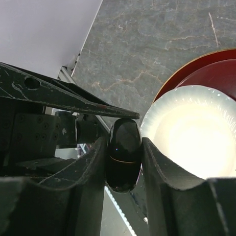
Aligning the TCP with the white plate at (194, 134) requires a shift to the right.
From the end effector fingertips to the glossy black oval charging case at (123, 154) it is 3 centimeters.
